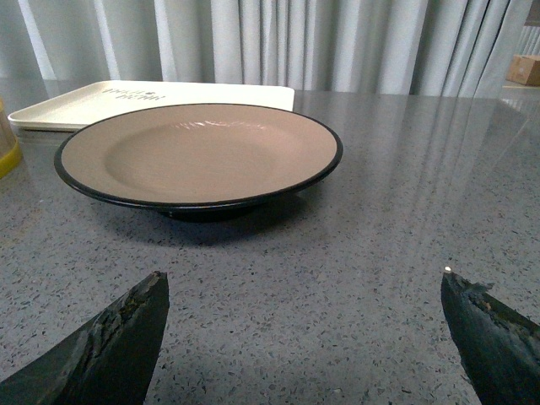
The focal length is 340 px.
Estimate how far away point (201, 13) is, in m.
0.662
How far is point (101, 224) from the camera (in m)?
0.258
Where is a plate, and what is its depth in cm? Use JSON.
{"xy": [198, 152], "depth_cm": 32.6}
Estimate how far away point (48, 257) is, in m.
0.221
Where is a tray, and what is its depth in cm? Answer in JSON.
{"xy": [152, 92], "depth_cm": 65.4}
